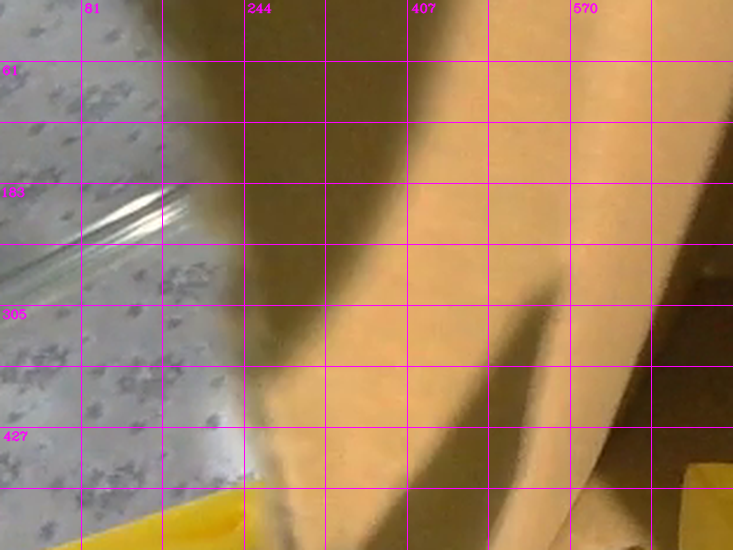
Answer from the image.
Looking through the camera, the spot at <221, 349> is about 76 centimetres away.
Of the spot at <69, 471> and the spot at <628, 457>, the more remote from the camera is the spot at <69, 471>.
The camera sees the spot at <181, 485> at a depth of 71 centimetres.
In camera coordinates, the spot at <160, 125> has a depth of 74 centimetres.
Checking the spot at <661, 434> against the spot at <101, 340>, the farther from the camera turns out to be the spot at <101, 340>.
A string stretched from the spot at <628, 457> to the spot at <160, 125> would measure 55 centimetres.
